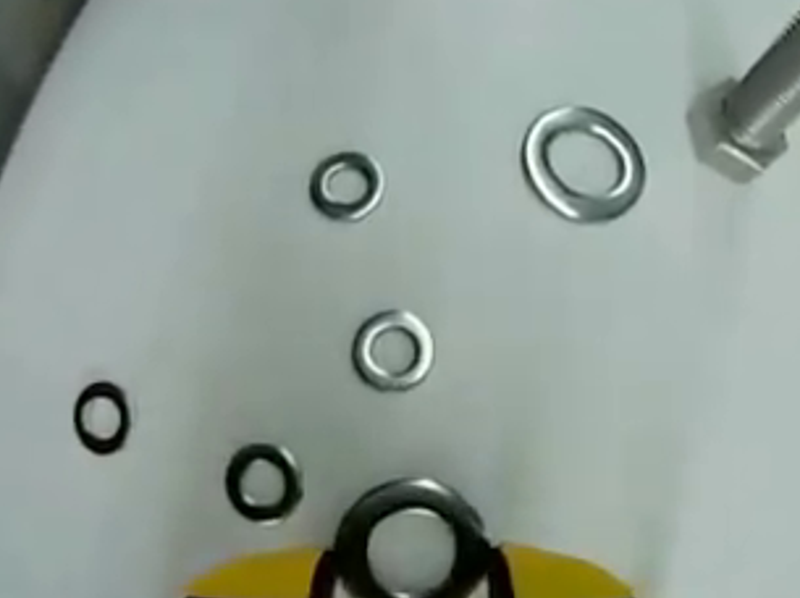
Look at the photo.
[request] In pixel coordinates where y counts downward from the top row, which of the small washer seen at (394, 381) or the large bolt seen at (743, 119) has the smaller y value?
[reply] the large bolt
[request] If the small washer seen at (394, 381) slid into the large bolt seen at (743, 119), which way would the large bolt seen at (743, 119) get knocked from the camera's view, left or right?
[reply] right
